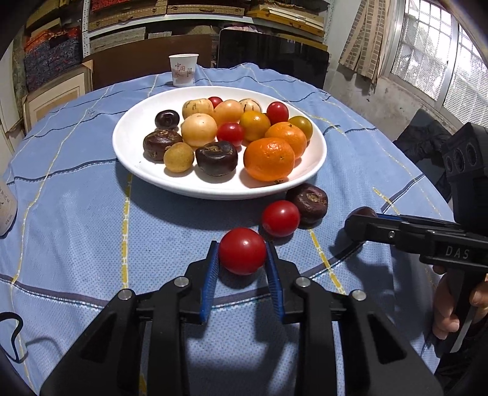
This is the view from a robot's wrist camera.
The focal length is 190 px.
Prompt: For a 5 centimeters opening, is the red cherry tomato narrow enough?
Response: Yep.

Prompt: How far does the camera sit from the paper cup? In cm, please. Just the number.
Response: 34.8

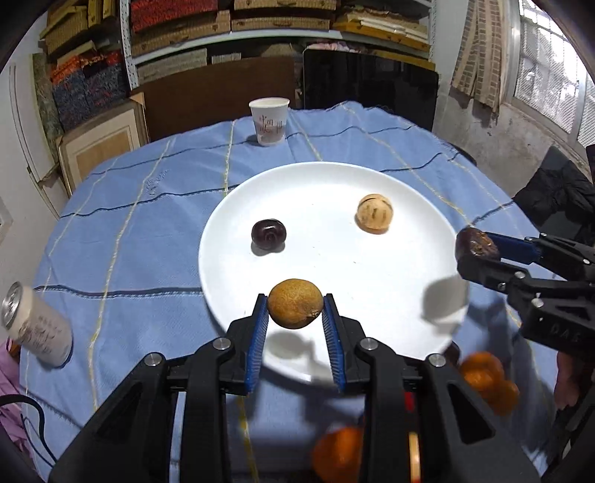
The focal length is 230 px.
Prompt: For a 2.1 centimeters opening, is the small dark purple round fruit at pixel (x=268, y=234) narrow enough?
Response: Nope.

Prompt: How far does the camera sit from the white plate? In cm, please. Just the number.
Response: 24.4

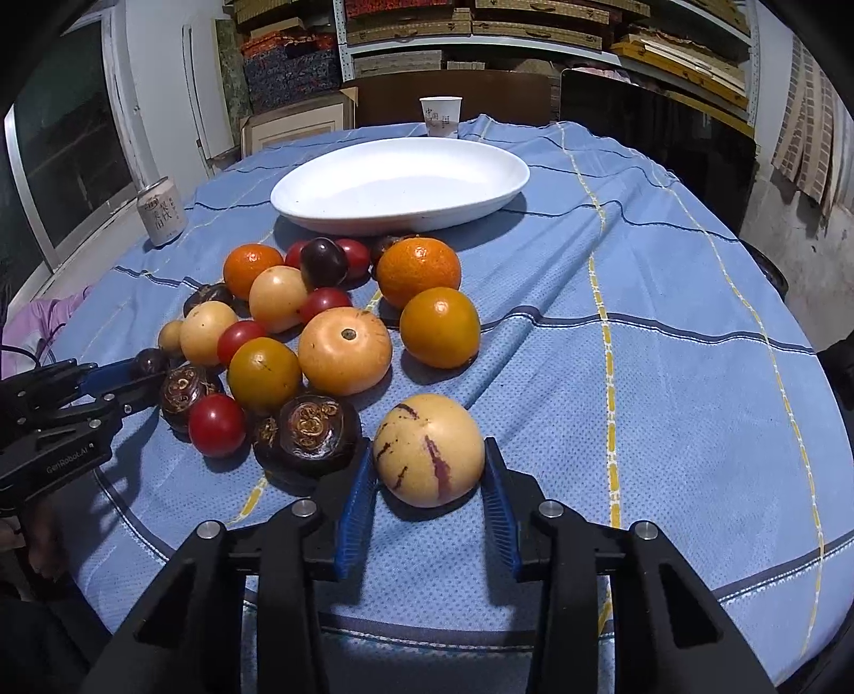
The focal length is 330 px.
Prompt: For a 6 centimeters opening, is the striped pale fruit narrow enough?
Response: Yep.

Prompt: How far does the camera sit from the striped pale fruit? In cm, please. Just the number.
Response: 10.2

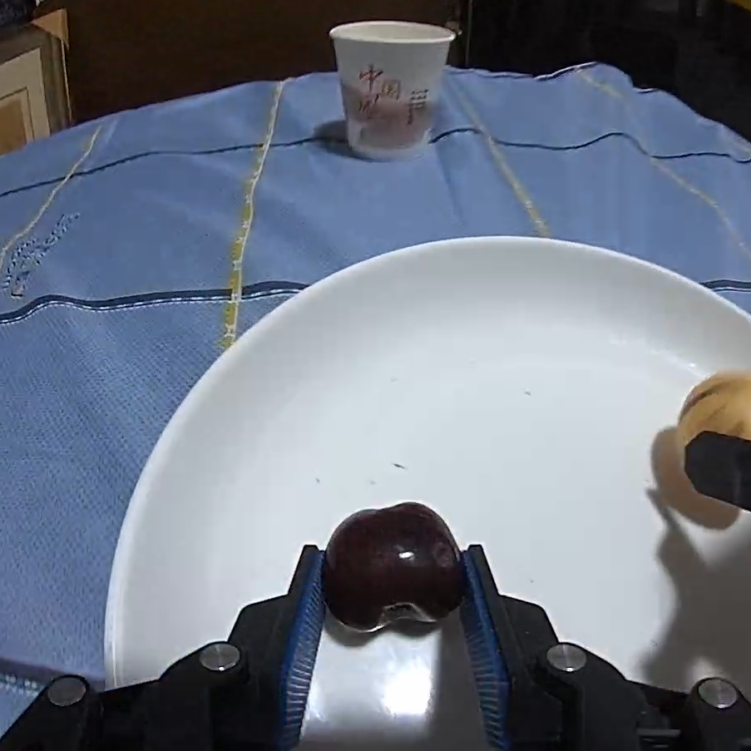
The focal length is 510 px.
Prompt: For a 7.1 centimeters opening, is the dark maroon round fruit narrow enough?
Response: Yep.

Prompt: How far does the camera sit from the wide white ceramic plate? In cm, please. Just the number.
Response: 16.5

